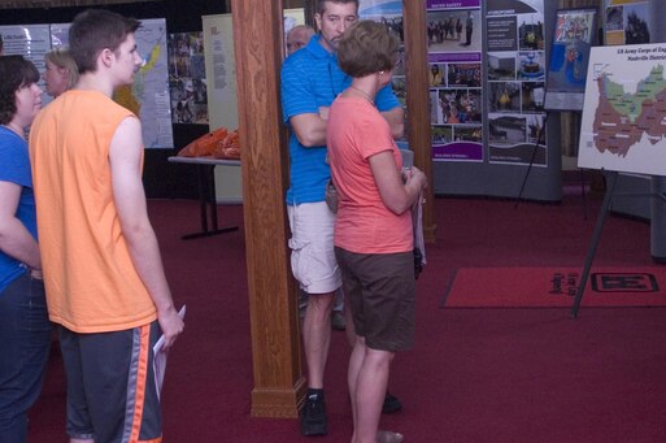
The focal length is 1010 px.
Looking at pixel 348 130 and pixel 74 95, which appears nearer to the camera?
pixel 74 95

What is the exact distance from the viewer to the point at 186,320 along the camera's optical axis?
5881 millimetres

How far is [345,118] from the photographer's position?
3.15 metres

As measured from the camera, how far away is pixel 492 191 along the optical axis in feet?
33.7

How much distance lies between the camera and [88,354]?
2.60 meters

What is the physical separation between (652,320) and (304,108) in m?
2.59

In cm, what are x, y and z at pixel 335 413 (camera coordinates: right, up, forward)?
(1, -78, 411)

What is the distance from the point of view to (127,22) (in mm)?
2566

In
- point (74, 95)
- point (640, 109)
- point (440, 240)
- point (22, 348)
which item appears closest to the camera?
point (74, 95)

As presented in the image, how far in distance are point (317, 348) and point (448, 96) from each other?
6.76 m

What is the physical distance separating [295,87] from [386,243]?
32.4 inches

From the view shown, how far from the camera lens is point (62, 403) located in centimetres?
440

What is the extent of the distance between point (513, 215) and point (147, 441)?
6.98 m

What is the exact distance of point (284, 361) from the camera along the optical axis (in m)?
4.06

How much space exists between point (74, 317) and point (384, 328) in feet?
3.56

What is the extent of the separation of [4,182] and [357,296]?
1176 mm

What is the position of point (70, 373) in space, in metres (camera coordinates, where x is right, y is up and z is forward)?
(-0.69, -0.40, 2.70)

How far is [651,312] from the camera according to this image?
5479 millimetres

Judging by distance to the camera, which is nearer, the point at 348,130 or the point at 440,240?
the point at 348,130

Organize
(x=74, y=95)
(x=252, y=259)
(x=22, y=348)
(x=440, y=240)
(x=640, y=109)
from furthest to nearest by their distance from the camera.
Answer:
1. (x=440, y=240)
2. (x=640, y=109)
3. (x=252, y=259)
4. (x=22, y=348)
5. (x=74, y=95)

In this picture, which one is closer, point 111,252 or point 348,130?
point 111,252

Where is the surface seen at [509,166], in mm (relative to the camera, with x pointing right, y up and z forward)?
(1772, 548, 10073)

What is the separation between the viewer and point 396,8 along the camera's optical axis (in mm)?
10533
